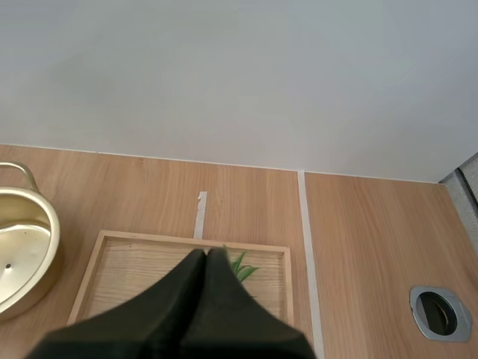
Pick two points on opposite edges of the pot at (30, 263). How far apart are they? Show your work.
True size ≈ 16.3 cm
Edge pixels: (30, 172), (30, 307)
Apparent size = 307 - 172 = 135 px
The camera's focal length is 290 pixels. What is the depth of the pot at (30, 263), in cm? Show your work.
Distance from the camera = focal length × true size / apparent size = 290 × 16.3 / 135 = 35.0 cm
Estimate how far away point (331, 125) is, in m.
0.410
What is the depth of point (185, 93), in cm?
37.2
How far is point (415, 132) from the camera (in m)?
0.416
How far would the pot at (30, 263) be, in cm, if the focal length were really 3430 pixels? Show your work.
Distance from the camera = focal length × true size / apparent size = 3430 × 16.3 / 135 = 414.1 cm
